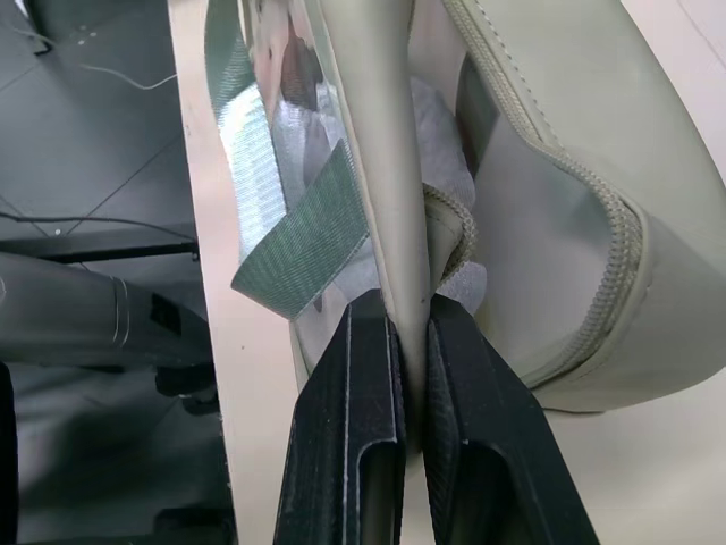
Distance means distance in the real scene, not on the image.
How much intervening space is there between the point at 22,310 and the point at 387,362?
1.404ft

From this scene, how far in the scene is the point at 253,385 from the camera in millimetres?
229

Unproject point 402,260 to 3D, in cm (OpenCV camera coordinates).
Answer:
(0.7, -0.2, 7.3)

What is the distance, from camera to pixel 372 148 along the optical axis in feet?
0.251

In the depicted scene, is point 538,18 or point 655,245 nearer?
point 655,245

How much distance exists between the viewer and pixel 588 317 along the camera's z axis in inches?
3.32

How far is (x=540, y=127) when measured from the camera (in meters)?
0.102

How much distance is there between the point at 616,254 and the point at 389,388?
0.154 ft

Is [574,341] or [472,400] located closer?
[472,400]

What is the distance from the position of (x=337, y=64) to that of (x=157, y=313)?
0.483 meters

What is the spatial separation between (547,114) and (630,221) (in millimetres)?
39

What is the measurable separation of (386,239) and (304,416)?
1.20 inches

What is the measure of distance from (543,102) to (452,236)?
0.047 metres

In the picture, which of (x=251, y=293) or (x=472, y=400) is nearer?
(x=472, y=400)

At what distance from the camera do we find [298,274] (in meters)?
0.131

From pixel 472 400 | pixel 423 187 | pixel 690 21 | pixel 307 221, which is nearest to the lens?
pixel 472 400

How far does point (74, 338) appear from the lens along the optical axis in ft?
1.355

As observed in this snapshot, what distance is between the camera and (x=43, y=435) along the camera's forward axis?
2.775ft

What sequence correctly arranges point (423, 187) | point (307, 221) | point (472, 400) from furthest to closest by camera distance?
1. point (307, 221)
2. point (423, 187)
3. point (472, 400)

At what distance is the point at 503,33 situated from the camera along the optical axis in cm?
10.5

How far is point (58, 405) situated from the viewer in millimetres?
864

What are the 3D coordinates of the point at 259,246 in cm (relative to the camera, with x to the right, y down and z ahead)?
(-2.9, -0.7, 13.3)

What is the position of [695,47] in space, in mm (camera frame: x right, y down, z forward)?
(248, -164, 325)
